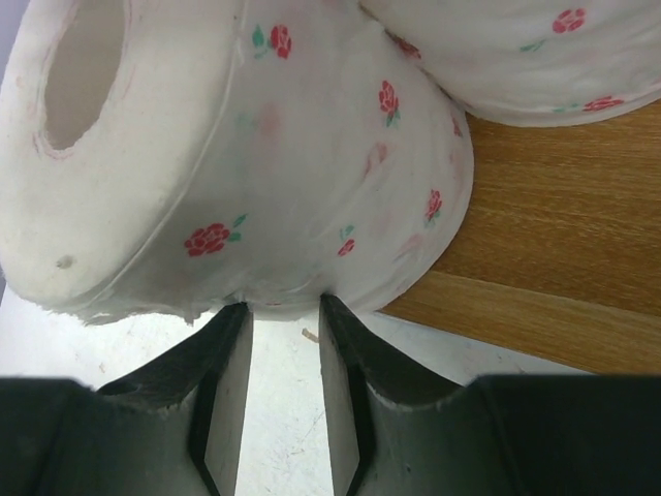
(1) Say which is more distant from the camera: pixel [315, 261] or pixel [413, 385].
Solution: Pixel [315, 261].
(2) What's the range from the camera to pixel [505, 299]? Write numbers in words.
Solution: Fifteen centimetres.
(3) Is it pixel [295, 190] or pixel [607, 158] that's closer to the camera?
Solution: Pixel [295, 190].
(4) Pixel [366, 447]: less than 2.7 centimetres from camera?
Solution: No.
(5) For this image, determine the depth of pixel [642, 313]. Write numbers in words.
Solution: Thirteen centimetres.
